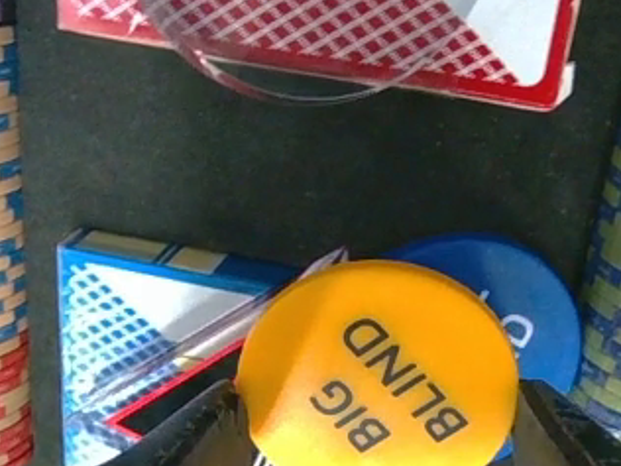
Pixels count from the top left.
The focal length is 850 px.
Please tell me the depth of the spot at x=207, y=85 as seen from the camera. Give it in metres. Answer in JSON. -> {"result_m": 0.165}
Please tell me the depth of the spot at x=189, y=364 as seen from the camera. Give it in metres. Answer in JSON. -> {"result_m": 0.170}
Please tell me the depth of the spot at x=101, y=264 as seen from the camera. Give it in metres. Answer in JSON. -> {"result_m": 0.173}
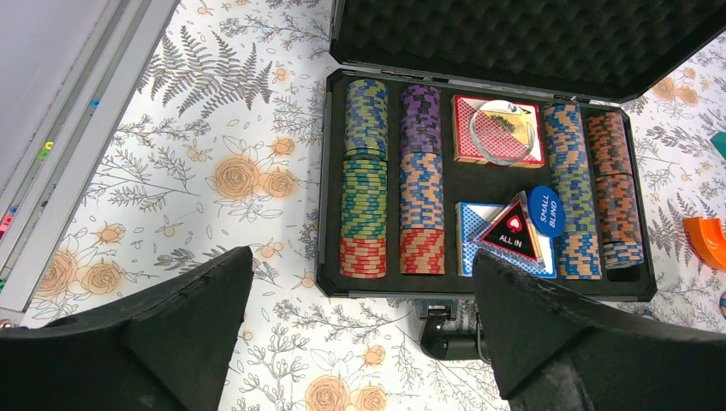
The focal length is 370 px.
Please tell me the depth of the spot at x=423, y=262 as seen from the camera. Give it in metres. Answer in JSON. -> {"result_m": 0.300}
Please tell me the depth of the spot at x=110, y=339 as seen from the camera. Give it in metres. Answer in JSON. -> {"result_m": 0.067}
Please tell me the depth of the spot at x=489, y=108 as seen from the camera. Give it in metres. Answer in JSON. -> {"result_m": 0.349}
